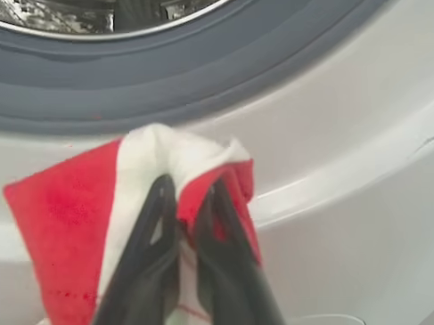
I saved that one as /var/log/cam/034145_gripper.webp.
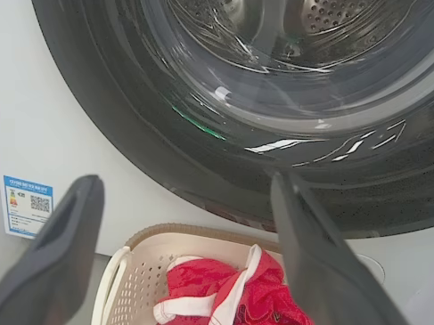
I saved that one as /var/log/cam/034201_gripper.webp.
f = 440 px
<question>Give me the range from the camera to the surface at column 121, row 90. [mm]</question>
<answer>The camera is 412mm from the surface at column 121, row 90.</answer>
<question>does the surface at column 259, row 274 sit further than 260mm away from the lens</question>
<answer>Yes.</answer>
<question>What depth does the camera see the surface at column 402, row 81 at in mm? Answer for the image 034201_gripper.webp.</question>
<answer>Somewhere near 427mm.</answer>
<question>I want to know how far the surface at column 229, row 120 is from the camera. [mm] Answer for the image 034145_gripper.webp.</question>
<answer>Close to 213mm.</answer>
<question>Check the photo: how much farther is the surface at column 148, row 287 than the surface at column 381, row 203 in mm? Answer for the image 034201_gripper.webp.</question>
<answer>Approximately 127mm.</answer>
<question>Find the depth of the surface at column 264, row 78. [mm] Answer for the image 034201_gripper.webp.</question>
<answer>Its depth is about 459mm.</answer>
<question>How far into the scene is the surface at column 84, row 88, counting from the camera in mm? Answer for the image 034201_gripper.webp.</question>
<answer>Roughly 412mm.</answer>
